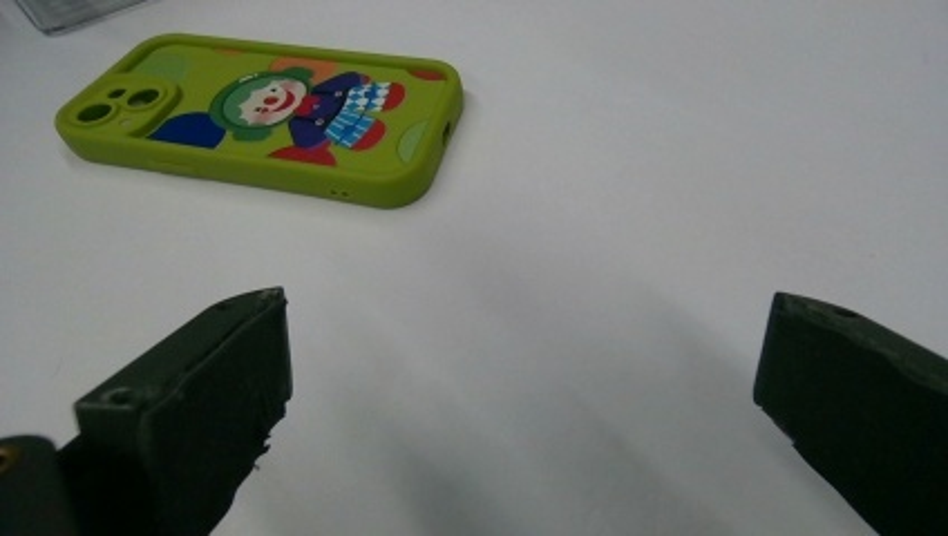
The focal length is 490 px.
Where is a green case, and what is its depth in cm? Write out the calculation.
Pixel: (314, 121)
Edge pixels: (72, 98), (448, 138)
Size in pixels = √((448 - 72)² + (138 - 98)²) = 378 px
Real size ≈ 15.3 cm
Depth = focal length · real size / size in pixels = 490 · 15.3 / 378 = 19.8 cm
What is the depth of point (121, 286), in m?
0.158
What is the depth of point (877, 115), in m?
0.195
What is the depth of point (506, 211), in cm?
17.2
